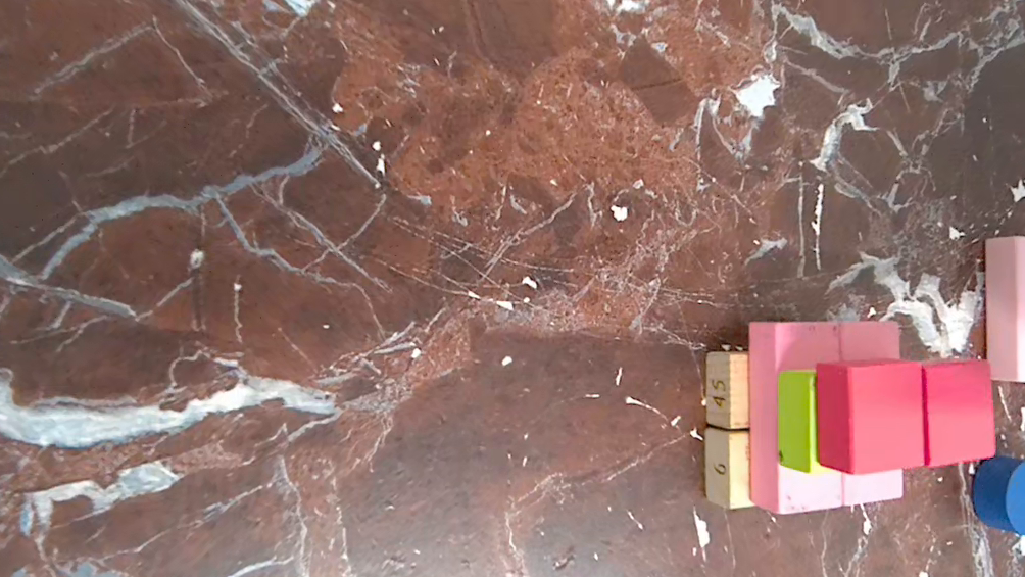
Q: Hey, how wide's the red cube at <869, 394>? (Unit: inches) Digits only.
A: 1.3
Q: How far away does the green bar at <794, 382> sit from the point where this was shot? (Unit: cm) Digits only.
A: 22.5
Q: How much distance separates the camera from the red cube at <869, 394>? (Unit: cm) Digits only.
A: 20.7
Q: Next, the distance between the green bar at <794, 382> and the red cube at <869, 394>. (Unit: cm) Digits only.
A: 2.4
